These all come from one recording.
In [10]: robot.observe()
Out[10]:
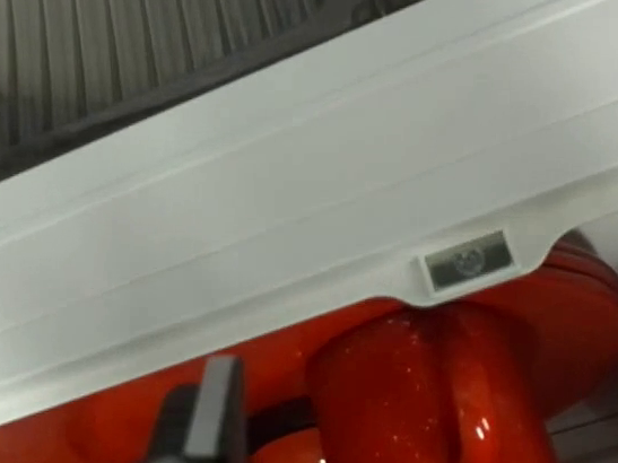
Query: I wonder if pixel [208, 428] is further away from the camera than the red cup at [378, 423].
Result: no
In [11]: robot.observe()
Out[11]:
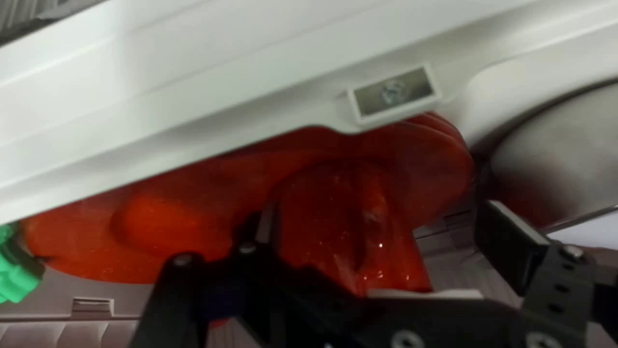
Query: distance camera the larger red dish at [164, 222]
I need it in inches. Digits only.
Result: 8.6
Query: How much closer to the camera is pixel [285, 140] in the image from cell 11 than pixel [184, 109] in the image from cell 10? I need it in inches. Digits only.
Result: 2.8
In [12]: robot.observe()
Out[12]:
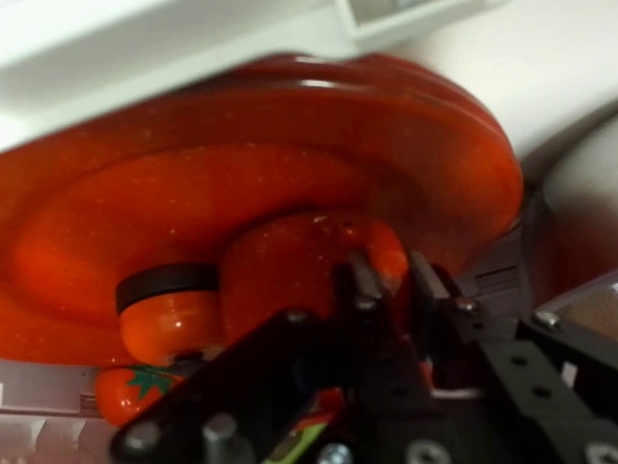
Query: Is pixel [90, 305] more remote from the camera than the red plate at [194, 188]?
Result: yes
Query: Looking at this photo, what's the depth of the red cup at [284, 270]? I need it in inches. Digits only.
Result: 6.8
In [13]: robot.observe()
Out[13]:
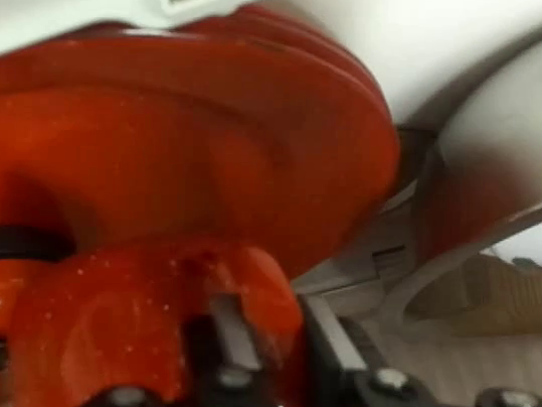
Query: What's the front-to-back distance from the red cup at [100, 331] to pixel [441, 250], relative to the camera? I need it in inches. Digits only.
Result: 3.3
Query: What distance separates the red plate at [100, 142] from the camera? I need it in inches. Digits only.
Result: 9.0
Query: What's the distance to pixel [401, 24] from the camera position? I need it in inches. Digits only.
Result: 10.1
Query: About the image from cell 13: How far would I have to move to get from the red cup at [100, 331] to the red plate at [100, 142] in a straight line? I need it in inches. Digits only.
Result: 3.2
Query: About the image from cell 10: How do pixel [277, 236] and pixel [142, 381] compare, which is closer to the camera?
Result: pixel [277, 236]
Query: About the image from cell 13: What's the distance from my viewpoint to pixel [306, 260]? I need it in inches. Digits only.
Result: 12.8
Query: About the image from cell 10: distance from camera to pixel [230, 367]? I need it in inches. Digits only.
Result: 5.8
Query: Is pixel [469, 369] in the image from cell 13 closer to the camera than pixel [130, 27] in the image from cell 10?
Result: no
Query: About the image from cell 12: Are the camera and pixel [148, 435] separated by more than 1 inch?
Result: yes
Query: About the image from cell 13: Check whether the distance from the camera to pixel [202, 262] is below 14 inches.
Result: yes
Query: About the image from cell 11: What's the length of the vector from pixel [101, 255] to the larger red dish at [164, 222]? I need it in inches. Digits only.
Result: 1.7
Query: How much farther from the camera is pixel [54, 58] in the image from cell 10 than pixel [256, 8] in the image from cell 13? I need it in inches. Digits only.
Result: 2.3
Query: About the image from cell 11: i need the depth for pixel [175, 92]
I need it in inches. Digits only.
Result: 3.9
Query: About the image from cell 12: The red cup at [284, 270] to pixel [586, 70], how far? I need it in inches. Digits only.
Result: 5.3
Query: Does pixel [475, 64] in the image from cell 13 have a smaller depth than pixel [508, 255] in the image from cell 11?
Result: no
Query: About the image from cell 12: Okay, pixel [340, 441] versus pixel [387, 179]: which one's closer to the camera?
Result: pixel [340, 441]
